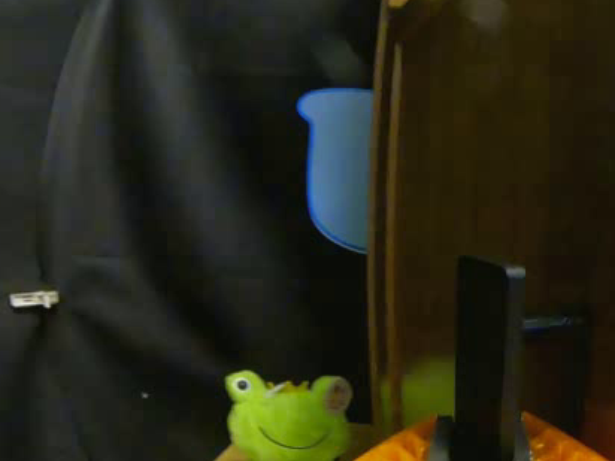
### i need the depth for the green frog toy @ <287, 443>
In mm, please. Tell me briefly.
Depth: 489 mm.

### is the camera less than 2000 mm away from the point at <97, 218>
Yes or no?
Yes.

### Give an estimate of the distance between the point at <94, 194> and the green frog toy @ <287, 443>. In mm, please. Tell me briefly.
Somewhere around 628 mm.

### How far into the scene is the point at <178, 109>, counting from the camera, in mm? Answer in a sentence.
That's 845 mm.

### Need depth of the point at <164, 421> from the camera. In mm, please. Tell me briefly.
900 mm from the camera.

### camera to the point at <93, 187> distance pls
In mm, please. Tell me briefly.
Around 861 mm.

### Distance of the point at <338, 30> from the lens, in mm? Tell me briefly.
Approximately 809 mm.

